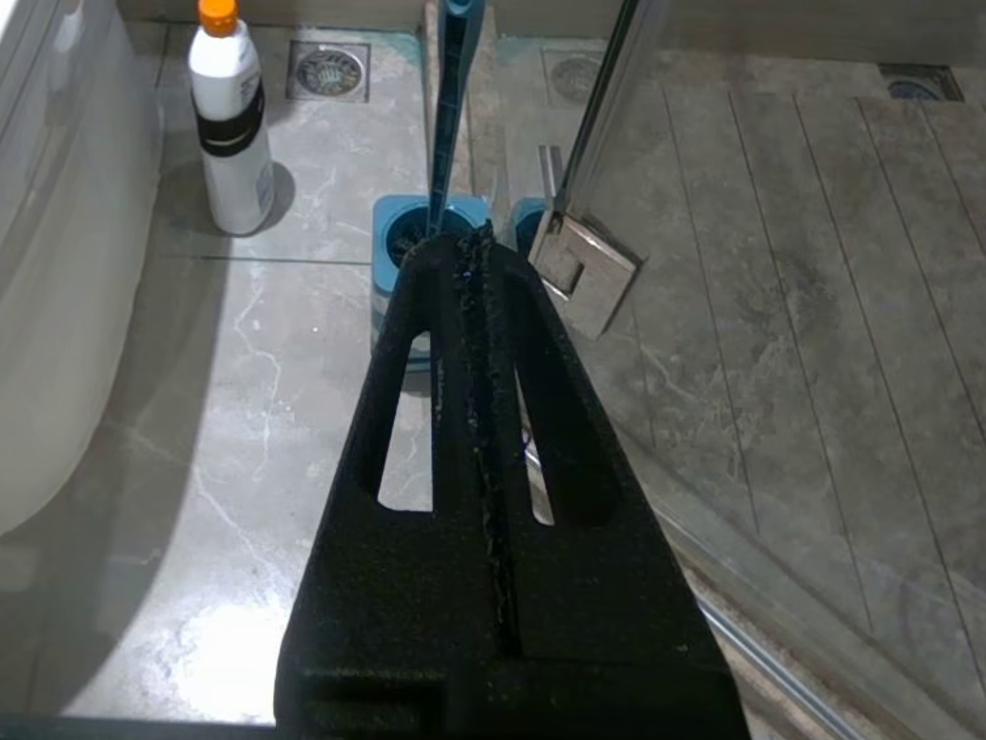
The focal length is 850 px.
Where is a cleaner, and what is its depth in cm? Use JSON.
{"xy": [229, 102], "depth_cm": 67.9}
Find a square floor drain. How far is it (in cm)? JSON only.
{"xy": [328, 63], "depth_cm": 93.3}
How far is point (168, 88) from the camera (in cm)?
89.4
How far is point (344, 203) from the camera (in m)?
0.844
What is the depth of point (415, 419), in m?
0.718
